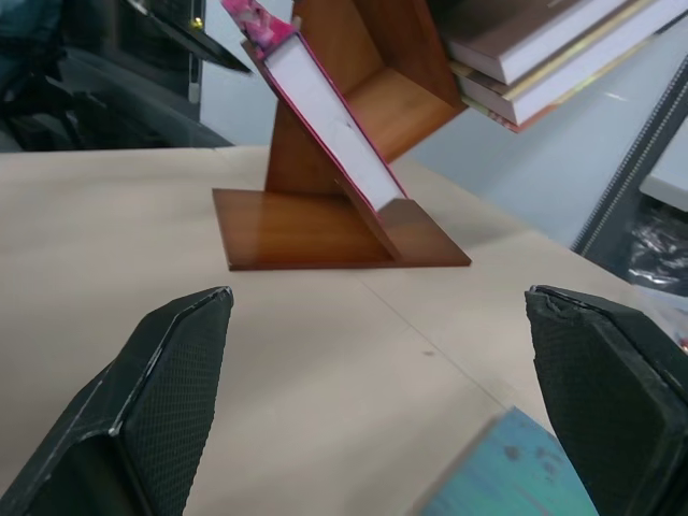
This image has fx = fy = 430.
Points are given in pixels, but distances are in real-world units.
So how far is point (641, 349) from point (664, 393)? No need to be exact. -> ~9 mm
Does the camera see point (423, 425) at a greater distance than point (641, 349)? Write 1 for yes and 0 for no. -> 1
Find the depth of point (362, 68). No need to be exact. -> ~514 mm
What's the z-distance of point (660, 355) from the camera? No need to be exact. -> ~66 mm
